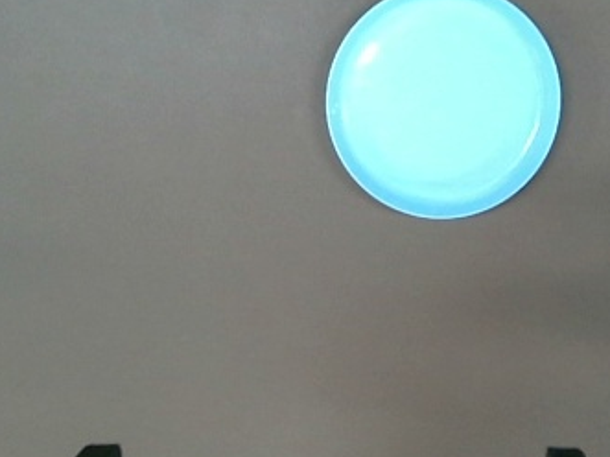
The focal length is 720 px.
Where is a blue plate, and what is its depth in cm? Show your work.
Pixel: (443, 85)
Edge pixels: (327, 101), (559, 101)
Size in pixels = 559 - 327 = 232 px
Physical size ≈ 18.5 cm
Distance from the camera = focal length * physical size / size in pixels = 720 * 18.5 / 232 = 57.4 cm
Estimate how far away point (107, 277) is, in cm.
63.1
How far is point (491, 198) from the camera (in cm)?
58.5
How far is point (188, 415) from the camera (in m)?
0.650
